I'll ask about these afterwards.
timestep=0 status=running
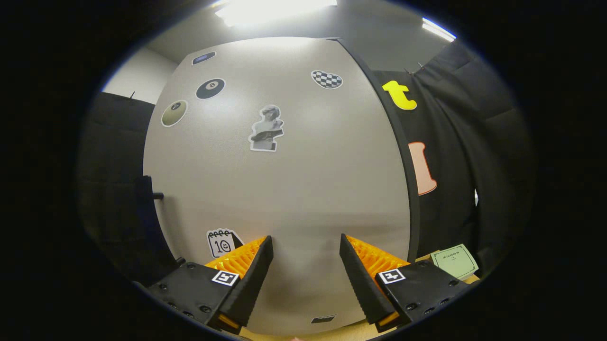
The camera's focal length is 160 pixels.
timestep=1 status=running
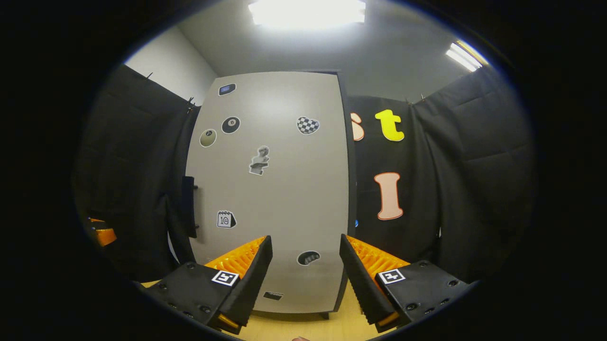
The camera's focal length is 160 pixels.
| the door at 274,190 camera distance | 284 millimeters |
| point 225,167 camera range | 286 millimeters |
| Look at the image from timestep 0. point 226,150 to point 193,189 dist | 67 millimeters |
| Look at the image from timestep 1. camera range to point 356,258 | 92 millimeters |
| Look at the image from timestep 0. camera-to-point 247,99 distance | 186 millimeters |
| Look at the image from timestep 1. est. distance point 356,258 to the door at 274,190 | 218 millimeters |
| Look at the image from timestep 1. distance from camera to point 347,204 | 291 millimeters |
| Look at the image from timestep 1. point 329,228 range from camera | 281 millimeters |
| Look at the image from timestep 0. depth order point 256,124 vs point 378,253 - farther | Point 256,124 |
